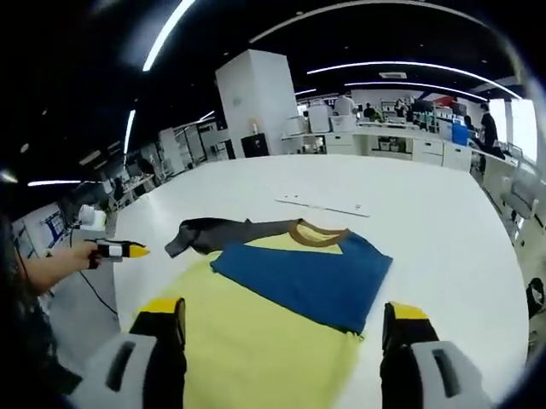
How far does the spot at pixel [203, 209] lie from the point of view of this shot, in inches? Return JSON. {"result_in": 25.6}
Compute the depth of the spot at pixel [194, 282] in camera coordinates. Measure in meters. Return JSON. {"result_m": 0.316}
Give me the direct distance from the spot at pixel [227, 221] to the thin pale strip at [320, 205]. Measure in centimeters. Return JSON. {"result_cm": 26.8}
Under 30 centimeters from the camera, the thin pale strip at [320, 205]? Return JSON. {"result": false}
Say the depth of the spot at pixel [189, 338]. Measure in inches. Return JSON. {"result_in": 8.3}
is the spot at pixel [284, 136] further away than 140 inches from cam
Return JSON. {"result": false}
